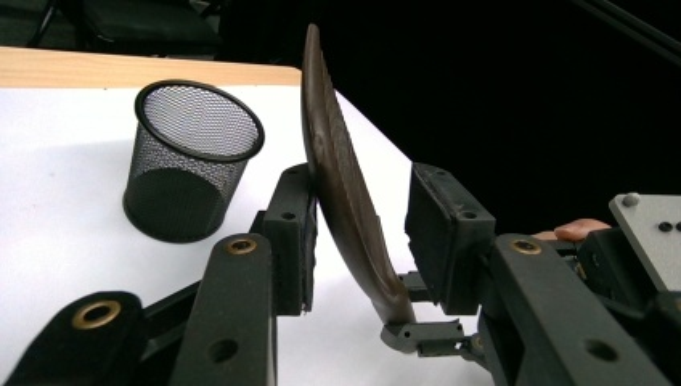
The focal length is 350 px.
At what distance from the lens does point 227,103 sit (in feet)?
0.934

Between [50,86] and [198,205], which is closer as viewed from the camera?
[198,205]

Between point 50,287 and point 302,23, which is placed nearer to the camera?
point 50,287

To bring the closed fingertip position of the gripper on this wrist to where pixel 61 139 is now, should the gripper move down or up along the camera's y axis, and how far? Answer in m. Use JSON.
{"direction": "up", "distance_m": 0.048}

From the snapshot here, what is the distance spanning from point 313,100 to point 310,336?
23.4 cm

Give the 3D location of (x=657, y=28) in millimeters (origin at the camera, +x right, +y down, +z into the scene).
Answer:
(734, -381, 802)

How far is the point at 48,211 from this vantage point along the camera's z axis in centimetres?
25.0

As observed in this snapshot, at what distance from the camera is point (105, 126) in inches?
13.02

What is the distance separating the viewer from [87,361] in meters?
0.046

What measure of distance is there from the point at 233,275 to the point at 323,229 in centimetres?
31.5

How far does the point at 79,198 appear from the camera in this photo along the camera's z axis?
26.8cm

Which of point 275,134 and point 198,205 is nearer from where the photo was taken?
point 198,205

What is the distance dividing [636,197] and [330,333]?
231mm

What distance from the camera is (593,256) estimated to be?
172mm

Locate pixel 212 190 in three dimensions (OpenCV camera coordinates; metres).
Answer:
(-0.093, -0.002, 0.253)

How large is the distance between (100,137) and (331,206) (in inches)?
12.14

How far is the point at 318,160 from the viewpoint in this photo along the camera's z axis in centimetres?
10.1

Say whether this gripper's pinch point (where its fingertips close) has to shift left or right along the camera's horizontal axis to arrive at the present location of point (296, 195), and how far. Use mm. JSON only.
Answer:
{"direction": "left", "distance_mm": 23}

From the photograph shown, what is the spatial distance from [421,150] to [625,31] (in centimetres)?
62.6

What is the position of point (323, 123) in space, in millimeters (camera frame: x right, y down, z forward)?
(-5, -20, 100)

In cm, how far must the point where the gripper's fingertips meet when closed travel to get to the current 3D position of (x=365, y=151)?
43.6

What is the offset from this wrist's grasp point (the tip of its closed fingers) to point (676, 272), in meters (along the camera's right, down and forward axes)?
(0.122, 0.029, 0.025)

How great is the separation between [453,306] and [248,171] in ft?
1.068

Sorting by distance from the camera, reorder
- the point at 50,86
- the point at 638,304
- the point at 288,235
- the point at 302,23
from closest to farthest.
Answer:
the point at 288,235 < the point at 638,304 < the point at 50,86 < the point at 302,23

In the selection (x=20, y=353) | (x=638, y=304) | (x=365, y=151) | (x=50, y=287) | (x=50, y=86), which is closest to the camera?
(x=638, y=304)

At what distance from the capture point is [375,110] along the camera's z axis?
1.349 metres

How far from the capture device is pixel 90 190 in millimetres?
278
